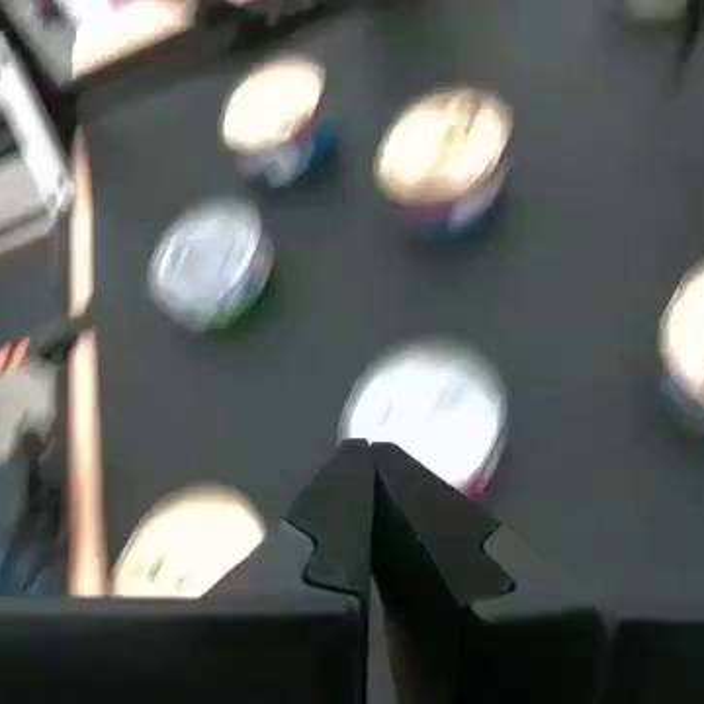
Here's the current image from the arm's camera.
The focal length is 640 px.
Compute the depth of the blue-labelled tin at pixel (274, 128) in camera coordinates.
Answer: 49.1 cm
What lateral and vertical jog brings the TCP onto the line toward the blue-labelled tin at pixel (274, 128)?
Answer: 4.1 cm to the left, then 4.9 cm up
